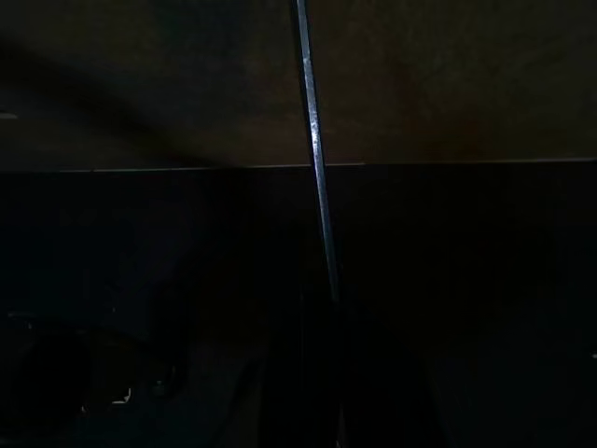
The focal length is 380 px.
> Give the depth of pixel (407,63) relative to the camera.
Along the camera's viewing axis, pixel (407,63) is 13.5 inches out.
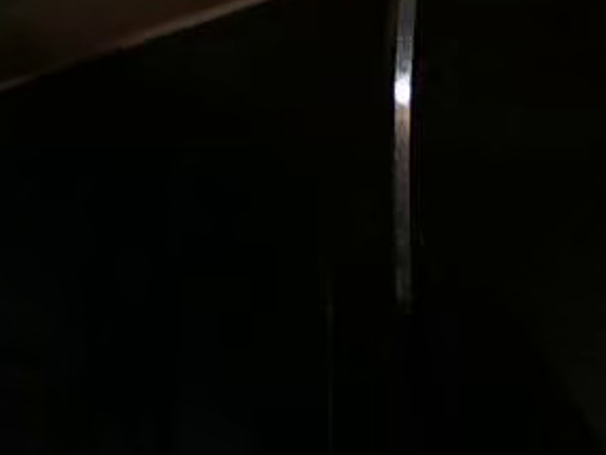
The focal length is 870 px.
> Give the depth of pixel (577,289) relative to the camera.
Along the camera's viewing axis, pixel (577,289) is 24.3 inches out.
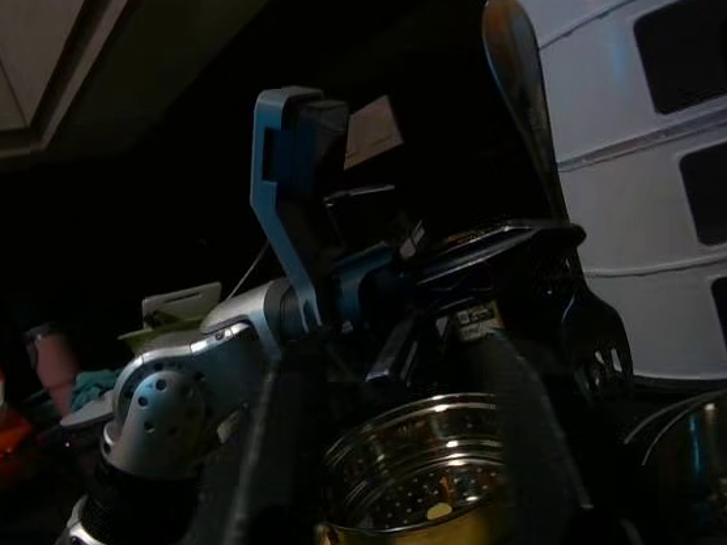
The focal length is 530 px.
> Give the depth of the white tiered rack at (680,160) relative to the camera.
Along the camera's viewing axis, the white tiered rack at (680,160) is 15.7 inches out.
